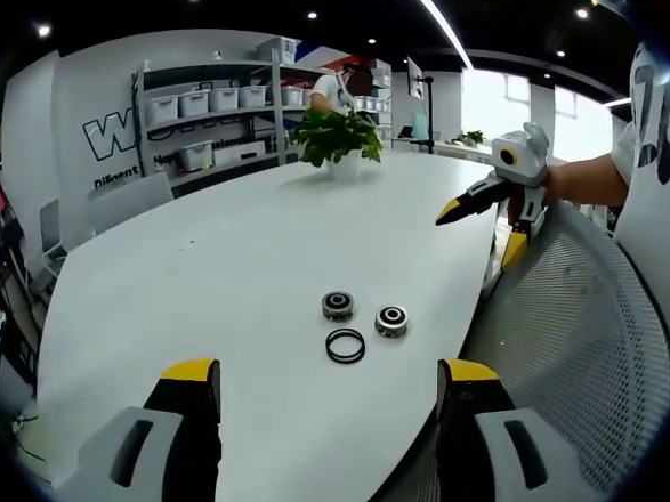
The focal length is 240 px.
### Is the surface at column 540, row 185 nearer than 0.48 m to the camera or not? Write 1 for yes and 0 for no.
1

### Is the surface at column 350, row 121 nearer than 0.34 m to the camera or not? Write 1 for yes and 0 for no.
0

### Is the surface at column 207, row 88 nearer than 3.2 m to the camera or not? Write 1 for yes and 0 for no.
1

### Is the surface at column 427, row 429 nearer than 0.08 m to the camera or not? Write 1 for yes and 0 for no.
0

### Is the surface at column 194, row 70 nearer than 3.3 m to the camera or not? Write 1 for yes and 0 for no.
1

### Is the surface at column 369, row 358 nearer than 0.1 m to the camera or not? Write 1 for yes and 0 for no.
0

